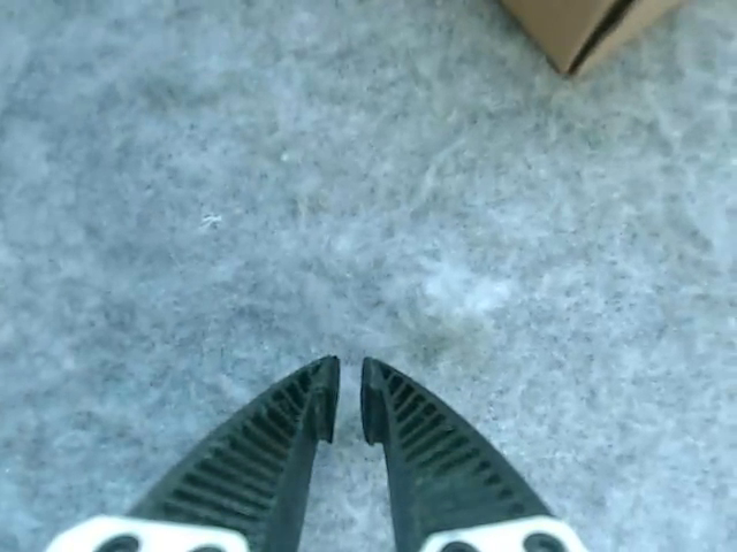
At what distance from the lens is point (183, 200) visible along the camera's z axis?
0.14 meters

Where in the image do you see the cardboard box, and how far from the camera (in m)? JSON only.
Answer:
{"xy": [576, 23], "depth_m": 0.127}

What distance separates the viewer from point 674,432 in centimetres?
13.2

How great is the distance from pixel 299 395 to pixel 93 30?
0.12 m

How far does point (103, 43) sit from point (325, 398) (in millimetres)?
121

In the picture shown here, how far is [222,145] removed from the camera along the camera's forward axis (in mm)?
144

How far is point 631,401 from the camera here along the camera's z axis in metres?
0.13

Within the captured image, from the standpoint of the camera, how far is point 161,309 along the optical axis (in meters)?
0.14

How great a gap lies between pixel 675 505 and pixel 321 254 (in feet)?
0.36

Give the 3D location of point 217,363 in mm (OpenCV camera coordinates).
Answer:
(-43, 23, 136)

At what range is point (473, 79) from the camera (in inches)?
5.75

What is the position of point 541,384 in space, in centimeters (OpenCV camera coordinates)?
(4.1, 2.8, 13.3)

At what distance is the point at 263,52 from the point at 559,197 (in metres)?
0.09

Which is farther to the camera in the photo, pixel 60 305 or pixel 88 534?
pixel 60 305

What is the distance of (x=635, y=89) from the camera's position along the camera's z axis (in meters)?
0.14

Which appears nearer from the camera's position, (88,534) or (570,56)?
(88,534)

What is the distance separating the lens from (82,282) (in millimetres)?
139
